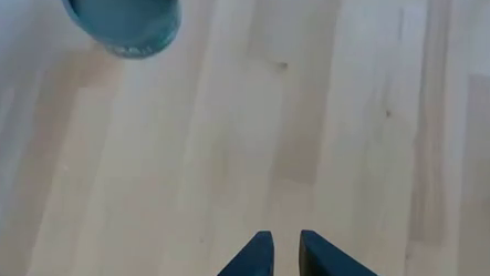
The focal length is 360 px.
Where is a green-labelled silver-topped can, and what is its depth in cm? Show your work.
Location: (125, 12)
Endpoints: (73, 19), (179, 19)
Apparent size = 179 − 73 = 106 px
Real size ≈ 6.3 cm
Distance = focal length × real size ÷ apparent size = 360 × 6.3 ÷ 106 = 21.4 cm
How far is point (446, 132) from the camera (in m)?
0.360
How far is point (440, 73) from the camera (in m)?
0.373
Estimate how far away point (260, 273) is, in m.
0.076
